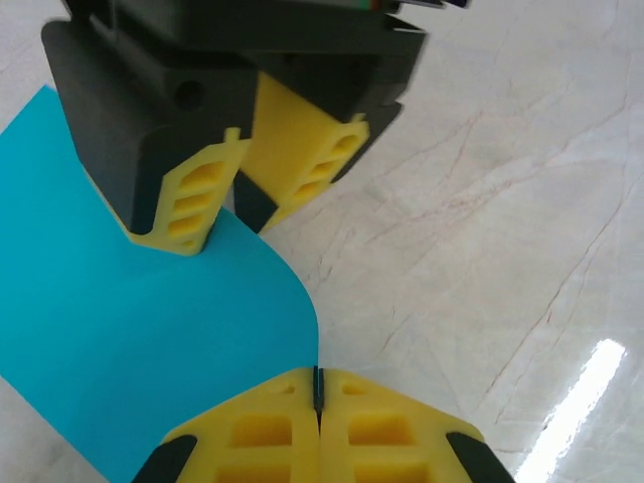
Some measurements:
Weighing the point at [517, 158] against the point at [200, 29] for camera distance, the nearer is the point at [200, 29].
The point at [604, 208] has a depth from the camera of 16 centimeters.
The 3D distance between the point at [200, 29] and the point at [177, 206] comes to 5 centimeters.
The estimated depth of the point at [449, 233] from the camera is 16 centimeters.
